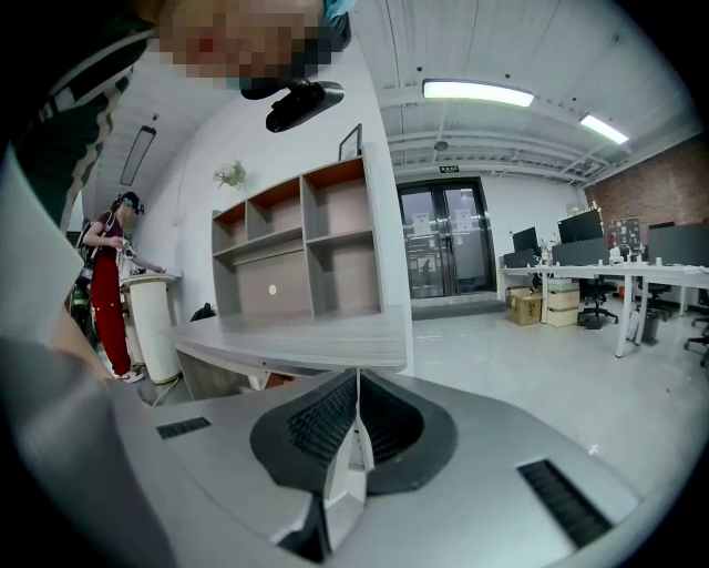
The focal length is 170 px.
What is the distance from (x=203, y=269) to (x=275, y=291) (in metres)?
0.768

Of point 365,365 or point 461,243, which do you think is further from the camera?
point 461,243

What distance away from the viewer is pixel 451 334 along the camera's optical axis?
6.932 feet

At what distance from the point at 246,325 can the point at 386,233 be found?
0.631m

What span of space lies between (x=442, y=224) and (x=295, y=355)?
11.707ft

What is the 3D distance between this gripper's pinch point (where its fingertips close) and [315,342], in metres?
0.232

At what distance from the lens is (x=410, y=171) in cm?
264.2

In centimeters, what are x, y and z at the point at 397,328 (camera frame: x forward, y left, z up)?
(35.8, -8.6, -9.8)

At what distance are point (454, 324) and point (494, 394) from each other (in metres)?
1.608

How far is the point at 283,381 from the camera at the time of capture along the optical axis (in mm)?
303

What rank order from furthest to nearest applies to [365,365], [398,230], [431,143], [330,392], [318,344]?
1. [431,143]
2. [398,230]
3. [318,344]
4. [365,365]
5. [330,392]

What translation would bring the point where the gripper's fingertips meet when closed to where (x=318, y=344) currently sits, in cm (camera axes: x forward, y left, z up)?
(19.7, 6.8, -6.1)

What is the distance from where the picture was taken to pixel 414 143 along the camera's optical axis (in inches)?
78.07

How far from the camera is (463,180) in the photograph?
9.314 feet

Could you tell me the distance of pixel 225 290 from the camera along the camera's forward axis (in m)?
0.819

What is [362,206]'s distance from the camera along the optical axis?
25.78 inches

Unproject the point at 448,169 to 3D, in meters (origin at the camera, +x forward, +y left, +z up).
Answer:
(2.236, -1.473, 1.888)

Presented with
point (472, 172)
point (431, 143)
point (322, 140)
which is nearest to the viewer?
point (322, 140)

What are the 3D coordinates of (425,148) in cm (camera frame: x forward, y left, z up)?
(214.9, -108.9, 219.1)

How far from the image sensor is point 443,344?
1.884 m

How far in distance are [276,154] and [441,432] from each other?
1.179m

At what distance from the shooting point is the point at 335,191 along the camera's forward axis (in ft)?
2.236

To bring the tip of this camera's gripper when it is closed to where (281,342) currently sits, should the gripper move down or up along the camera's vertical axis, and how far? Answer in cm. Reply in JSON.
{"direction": "down", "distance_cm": 7.0}

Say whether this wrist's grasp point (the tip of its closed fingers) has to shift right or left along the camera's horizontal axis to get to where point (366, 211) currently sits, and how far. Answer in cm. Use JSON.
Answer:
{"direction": "right", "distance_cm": 4.0}

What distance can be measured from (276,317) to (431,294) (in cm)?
313.5

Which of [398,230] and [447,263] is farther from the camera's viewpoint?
[447,263]

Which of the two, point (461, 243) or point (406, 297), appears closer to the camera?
point (406, 297)
